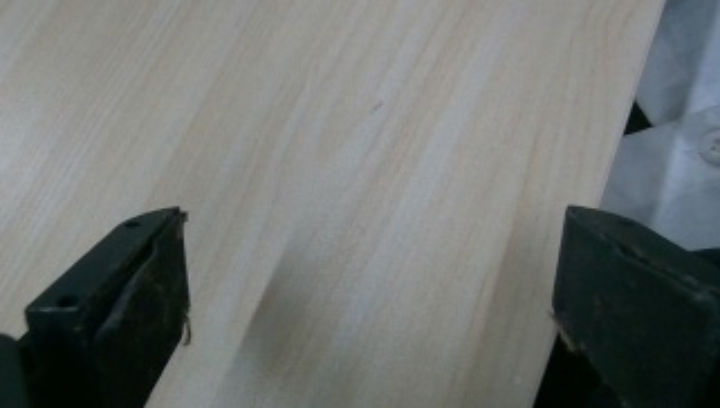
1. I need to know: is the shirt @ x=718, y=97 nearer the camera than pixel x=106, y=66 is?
Yep.
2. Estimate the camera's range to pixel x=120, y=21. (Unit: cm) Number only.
16.2
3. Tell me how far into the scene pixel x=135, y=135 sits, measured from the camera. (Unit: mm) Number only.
145
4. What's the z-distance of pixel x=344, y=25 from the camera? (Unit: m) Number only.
0.144
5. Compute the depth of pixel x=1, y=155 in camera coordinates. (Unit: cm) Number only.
15.3
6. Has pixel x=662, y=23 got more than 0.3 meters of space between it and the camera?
Nope.
